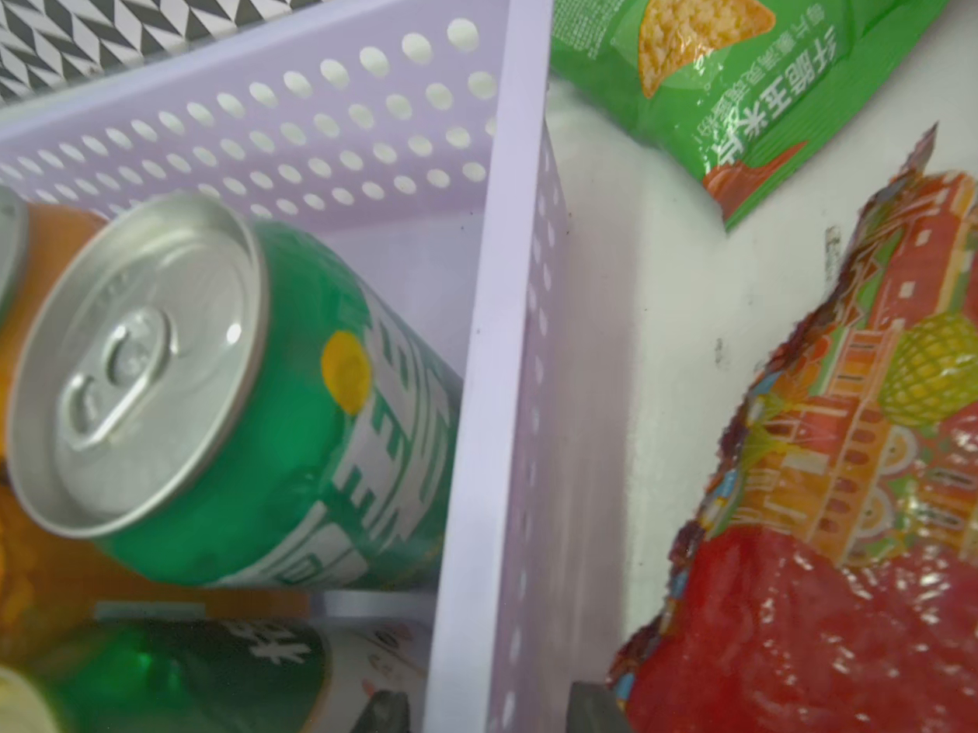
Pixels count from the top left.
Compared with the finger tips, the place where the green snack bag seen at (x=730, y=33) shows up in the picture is higher.
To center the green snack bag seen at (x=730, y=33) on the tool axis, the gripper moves 8.3 centimetres right and 11.4 centimetres up.
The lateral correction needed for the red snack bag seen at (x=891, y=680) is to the right.
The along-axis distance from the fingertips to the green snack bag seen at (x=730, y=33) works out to 13.4 centimetres.
